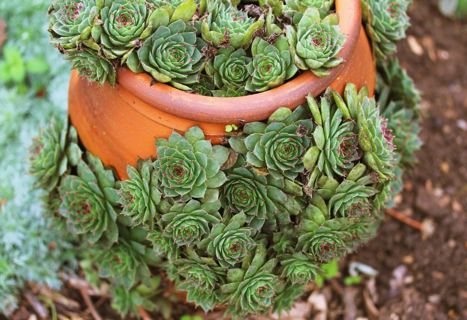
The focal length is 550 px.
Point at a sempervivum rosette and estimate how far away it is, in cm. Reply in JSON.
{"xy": [91, 201], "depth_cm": 46.6}
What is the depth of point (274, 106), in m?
0.420
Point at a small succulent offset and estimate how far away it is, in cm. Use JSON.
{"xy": [190, 165], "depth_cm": 42.0}
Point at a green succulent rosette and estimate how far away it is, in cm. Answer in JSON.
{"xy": [369, 129], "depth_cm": 44.3}
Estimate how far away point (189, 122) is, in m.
0.430
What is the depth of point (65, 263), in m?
0.623
